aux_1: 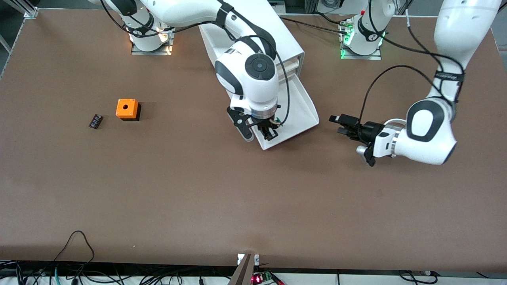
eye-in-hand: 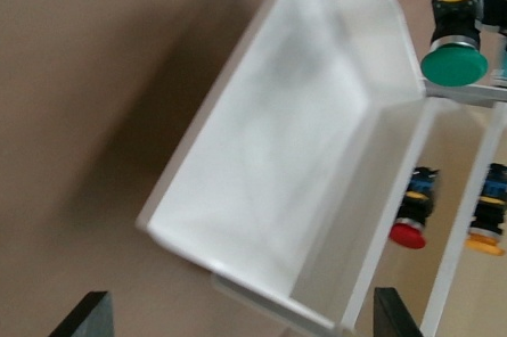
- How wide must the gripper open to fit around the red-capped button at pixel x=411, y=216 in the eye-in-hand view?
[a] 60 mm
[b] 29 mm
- b
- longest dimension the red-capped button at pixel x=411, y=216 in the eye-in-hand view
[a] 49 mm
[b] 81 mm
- b
